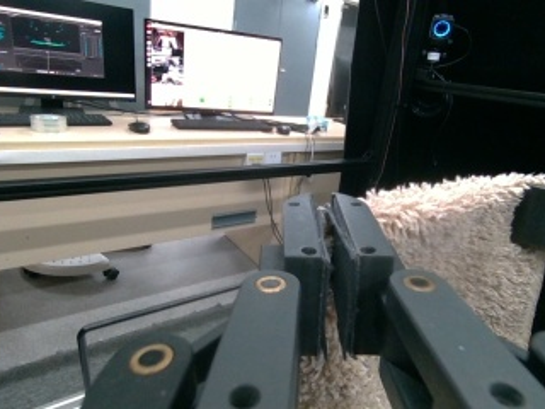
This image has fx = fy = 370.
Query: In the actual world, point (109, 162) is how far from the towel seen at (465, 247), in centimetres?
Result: approx 122.9 cm
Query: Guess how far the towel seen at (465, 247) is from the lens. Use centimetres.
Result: Around 14.8 cm.
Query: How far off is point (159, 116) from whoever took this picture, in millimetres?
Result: The camera is 1680 mm from point (159, 116).
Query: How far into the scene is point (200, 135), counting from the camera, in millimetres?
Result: 1443 mm, roughly.
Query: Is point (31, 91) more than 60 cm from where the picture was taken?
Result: Yep.
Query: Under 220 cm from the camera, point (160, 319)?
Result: Yep.
